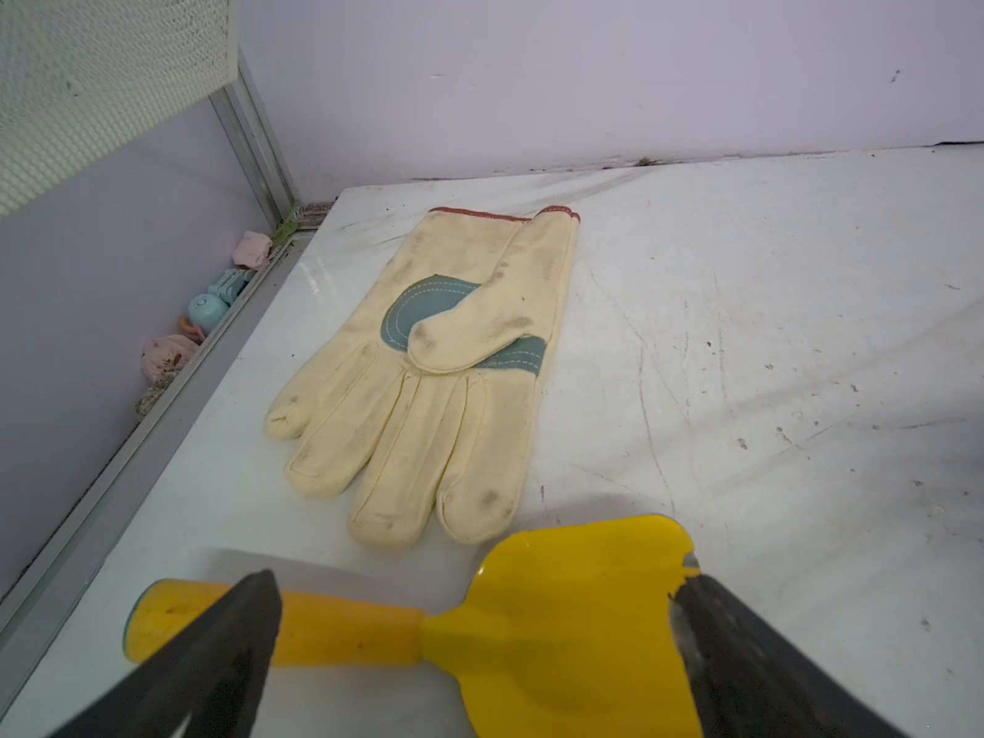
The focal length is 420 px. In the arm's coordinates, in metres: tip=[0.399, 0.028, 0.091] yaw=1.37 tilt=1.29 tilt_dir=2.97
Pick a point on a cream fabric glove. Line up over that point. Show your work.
Cream fabric glove: pixel (438, 384)
Spot straight below the gripper: (506, 677)
Error right in the image ≈ -0.030 m
Error up in the image ≈ 0.121 m
Image right, in the arm's axes = (cos(yaw), sin(yaw)) = (cos(1.37), sin(1.37)) = (0.199, 0.980)
Image up, in the arm's axes = (-sin(yaw), cos(yaw)) = (-0.980, 0.199)
Move = error right × image right + error up × image up = -0.030 × (0.199, 0.980) + 0.121 × (-0.980, 0.199) = (-0.125, -0.005) m
New position = tip + move = (0.399, 0.028) + (-0.125, -0.005) = (0.274, 0.023) m
Length of the move = √((-0.125)² + (-0.005)²) = 0.125 m
Lined up before the move (within 0.02 m)? 0.125 ≥ 0.02, so no
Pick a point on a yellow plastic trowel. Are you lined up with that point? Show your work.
Yellow plastic trowel: pixel (542, 613)
Spot straight below the gripper: (506, 677)
Error right in the image ≈ 0.014 m
Error up in the image ≈ 0.018 m
Image right, in the arm's axes = (cos(yaw), sin(yaw)) = (cos(1.37), sin(1.37)) = (0.199, 0.980)
Image up, in the arm's axes = (-sin(yaw), cos(yaw)) = (-0.980, 0.199)
Move = error right × image right + error up × image up = 0.014 × (0.199, 0.980) + 0.018 × (-0.980, 0.199) = (-0.015, 0.017) m
New position = tip + move = (0.399, 0.028) + (-0.015, 0.017) = (0.384, 0.045) m
Length of the move = √((-0.015)² + 0.017²) = 0.023 m
Lined up (within 0.02 m)? 0.023 ≥ 0.02, so no
